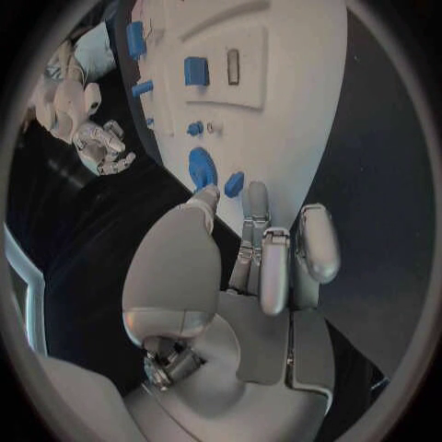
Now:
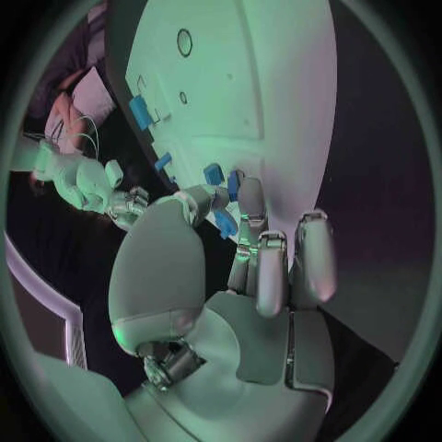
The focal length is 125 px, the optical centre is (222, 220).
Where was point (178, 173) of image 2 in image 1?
[158, 113]
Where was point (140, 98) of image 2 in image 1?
[139, 23]
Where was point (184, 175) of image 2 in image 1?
[164, 110]
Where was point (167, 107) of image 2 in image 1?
[164, 23]
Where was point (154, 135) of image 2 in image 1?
[143, 72]
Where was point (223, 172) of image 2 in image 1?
[209, 73]
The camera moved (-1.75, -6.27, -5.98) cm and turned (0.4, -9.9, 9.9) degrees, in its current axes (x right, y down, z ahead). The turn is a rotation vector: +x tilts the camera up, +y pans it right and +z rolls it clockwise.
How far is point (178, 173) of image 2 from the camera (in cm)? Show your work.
In image 1: (158, 113)
Lens distortion: too large to triangulate
Depth ~ 27.4 cm
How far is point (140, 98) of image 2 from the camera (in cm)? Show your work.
In image 1: (139, 23)
Lens distortion: too large to triangulate
Depth ~ 16.8 cm
